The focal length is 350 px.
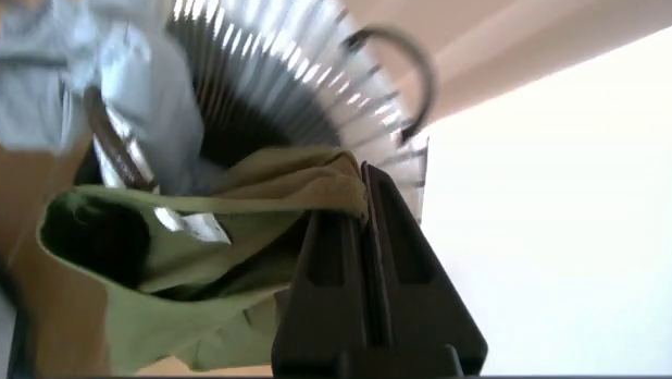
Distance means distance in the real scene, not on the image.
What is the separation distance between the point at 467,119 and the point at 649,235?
456mm

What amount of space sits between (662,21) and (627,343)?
0.523 metres

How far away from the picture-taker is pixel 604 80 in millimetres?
654

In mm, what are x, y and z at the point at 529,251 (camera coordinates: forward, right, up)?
(687, 377, -120)

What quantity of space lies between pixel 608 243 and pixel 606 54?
353 mm

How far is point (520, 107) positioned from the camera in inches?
30.69

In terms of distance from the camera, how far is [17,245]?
1.784ft

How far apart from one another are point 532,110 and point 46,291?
980mm

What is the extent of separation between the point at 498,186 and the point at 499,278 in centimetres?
19.9

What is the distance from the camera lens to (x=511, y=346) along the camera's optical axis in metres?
0.655

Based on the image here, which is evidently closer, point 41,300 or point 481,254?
point 41,300

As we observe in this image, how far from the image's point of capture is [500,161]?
791mm

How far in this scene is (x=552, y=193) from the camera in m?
0.681

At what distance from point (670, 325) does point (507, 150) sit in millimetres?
411

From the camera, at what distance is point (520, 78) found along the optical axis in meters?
0.784

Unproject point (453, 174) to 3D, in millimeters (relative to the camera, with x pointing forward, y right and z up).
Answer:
(893, 298, 37)

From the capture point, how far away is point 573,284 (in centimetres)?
60.8

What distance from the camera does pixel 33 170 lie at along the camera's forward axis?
57.4 centimetres

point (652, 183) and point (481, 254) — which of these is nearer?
point (652, 183)

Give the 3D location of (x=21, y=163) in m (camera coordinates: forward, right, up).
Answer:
(0.561, -0.522, 0.042)
